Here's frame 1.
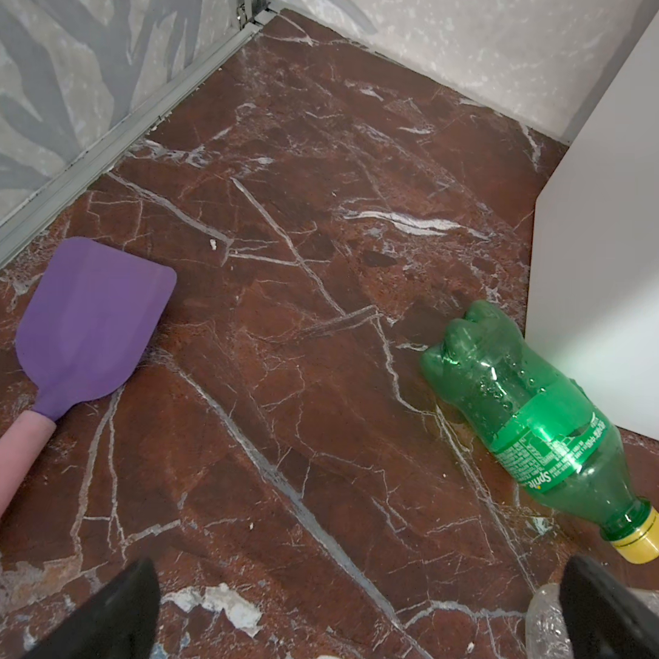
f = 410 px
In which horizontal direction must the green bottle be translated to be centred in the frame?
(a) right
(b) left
b
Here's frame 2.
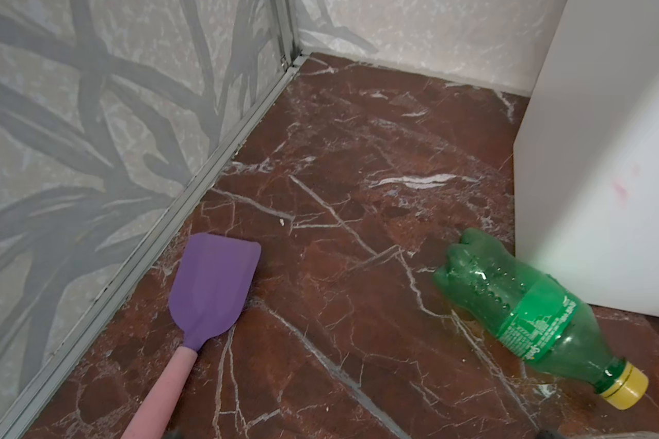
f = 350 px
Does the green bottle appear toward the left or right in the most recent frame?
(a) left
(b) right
b
